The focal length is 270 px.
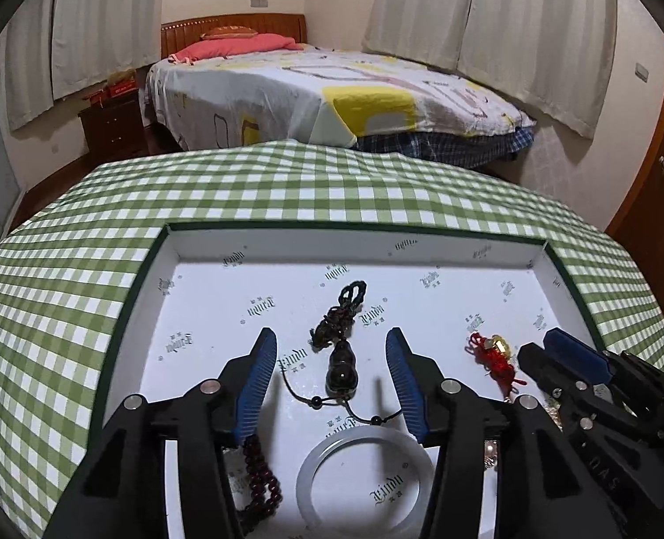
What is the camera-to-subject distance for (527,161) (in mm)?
1200

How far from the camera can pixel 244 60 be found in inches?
37.74

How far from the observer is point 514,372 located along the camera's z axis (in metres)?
0.140

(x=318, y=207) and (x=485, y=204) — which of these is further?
(x=485, y=204)

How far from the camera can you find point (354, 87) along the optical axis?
388 millimetres

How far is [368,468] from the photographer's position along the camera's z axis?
11.0 centimetres

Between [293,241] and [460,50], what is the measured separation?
1.785 meters

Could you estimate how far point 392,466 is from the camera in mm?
111

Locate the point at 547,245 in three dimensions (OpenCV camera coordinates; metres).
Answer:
(0.204, -0.023, 0.198)

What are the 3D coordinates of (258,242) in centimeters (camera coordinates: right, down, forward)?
(-5.2, -1.9, 18.6)

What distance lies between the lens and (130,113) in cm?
122.0

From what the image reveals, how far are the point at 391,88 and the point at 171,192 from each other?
43.0 centimetres

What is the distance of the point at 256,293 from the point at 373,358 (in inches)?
3.39

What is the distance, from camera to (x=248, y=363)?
90 millimetres

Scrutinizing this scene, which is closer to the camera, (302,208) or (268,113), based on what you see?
(302,208)

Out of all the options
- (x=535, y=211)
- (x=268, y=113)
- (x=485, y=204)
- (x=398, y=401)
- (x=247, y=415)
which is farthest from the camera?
(x=268, y=113)

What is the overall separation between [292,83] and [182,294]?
1.302ft

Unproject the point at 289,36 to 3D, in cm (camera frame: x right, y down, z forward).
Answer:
(-39.3, -216.2, 180.3)

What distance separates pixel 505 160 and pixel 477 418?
1.730 metres

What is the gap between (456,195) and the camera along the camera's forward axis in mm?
272

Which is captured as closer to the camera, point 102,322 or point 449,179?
point 102,322

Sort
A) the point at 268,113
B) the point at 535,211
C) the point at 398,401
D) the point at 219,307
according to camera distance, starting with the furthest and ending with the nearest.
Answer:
the point at 268,113 → the point at 535,211 → the point at 219,307 → the point at 398,401

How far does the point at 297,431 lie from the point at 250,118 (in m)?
0.575
